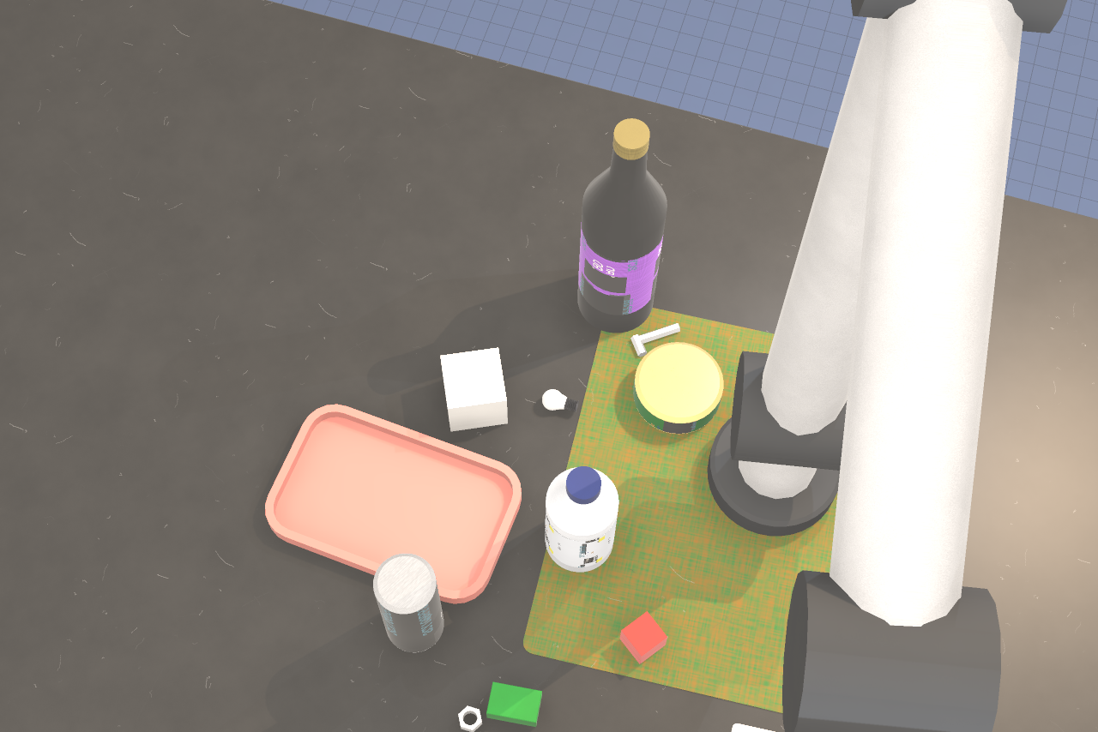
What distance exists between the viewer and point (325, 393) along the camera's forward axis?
155.8 cm

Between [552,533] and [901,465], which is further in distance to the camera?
[552,533]

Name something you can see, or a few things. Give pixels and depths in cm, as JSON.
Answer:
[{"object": "bottle", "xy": [621, 236], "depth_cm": 141.4}, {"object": "can", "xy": [678, 387], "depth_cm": 152.4}]

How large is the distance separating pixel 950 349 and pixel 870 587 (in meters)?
0.13

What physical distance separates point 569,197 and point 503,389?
256 millimetres

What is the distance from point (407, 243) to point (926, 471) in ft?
2.88

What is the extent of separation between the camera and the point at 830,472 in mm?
1489

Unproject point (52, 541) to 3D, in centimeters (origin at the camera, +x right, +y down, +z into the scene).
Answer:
(-46.3, 16.4, 149.3)

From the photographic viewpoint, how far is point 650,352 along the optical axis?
1.54 meters

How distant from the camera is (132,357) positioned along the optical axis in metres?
1.57

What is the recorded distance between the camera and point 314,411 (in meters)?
1.53

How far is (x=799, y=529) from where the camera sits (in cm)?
148.9

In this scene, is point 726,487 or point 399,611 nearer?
point 399,611

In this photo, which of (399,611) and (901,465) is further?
(399,611)

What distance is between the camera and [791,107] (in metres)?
2.45

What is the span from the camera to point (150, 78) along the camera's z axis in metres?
1.71

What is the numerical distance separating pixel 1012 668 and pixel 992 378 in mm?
288

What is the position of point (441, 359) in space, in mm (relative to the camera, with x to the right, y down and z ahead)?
(-102, -6, 1513)
